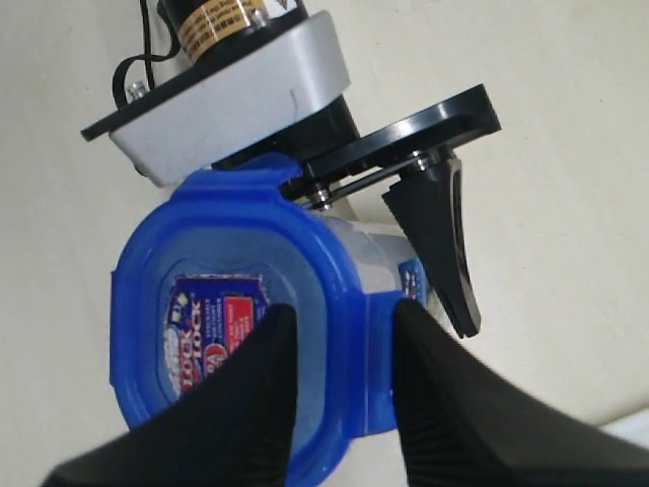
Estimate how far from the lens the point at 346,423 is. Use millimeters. ~116 mm.
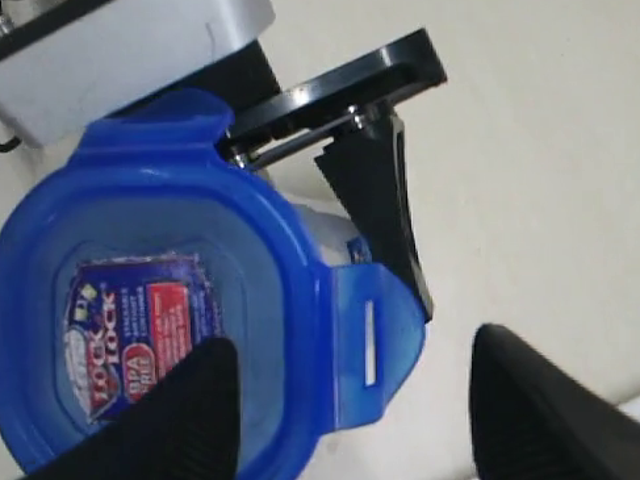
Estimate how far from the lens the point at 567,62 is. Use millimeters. ~386 mm.
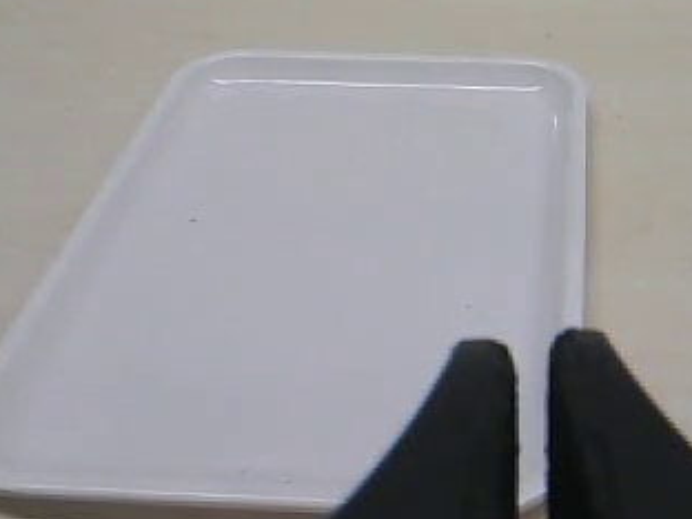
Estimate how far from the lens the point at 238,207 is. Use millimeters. ~475 mm.
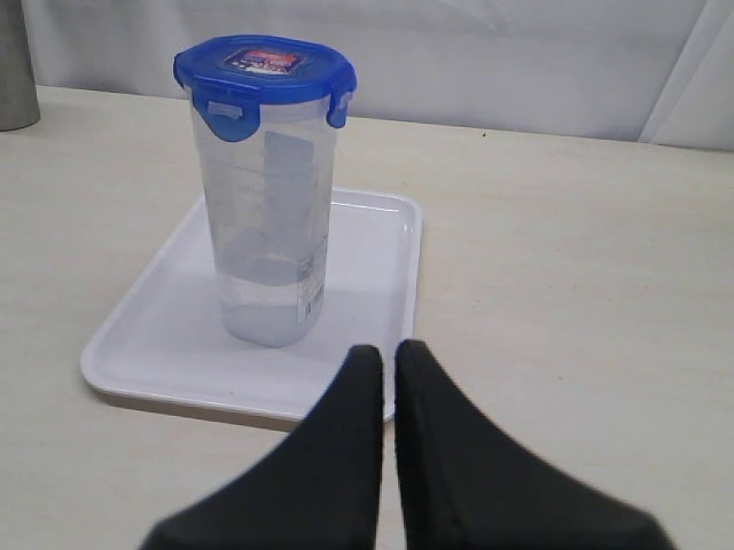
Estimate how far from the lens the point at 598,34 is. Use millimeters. ~651 mm.
